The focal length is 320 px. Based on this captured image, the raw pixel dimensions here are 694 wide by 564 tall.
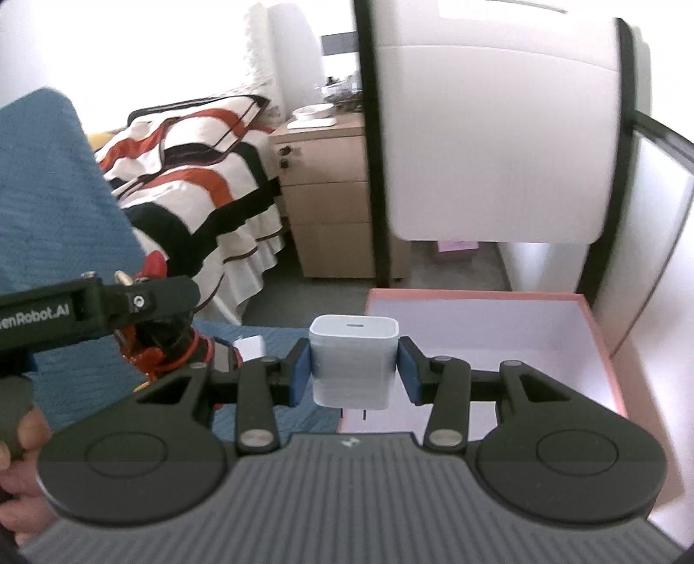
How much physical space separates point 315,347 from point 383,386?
34mm

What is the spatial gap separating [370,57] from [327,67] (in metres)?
1.00

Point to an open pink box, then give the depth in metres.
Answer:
(557,340), 0.434 metres

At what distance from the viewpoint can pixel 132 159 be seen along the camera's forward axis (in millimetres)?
891

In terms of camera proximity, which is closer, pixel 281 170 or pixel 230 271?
pixel 230 271

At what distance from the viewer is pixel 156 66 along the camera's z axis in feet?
3.24

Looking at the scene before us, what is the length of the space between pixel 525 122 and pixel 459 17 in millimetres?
141

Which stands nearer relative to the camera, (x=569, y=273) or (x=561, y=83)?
(x=561, y=83)

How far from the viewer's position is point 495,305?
1.367ft

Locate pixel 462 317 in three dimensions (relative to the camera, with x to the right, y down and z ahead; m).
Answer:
(0.151, 0.066, 0.440)

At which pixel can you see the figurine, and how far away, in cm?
(148,347), 15.2 cm

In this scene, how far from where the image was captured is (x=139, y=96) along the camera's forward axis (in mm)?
1070

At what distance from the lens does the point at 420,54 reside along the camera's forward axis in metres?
0.29

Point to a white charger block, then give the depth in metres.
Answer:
[354, 360], 0.126 metres

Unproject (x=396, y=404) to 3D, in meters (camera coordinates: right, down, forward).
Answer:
(0.056, 0.186, 0.418)

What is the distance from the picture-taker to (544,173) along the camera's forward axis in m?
0.33

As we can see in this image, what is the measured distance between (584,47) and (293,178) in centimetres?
87.1

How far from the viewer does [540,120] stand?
29.8 centimetres

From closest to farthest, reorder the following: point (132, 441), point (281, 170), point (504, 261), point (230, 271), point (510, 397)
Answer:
1. point (132, 441)
2. point (510, 397)
3. point (230, 271)
4. point (281, 170)
5. point (504, 261)

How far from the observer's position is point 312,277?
1248 mm
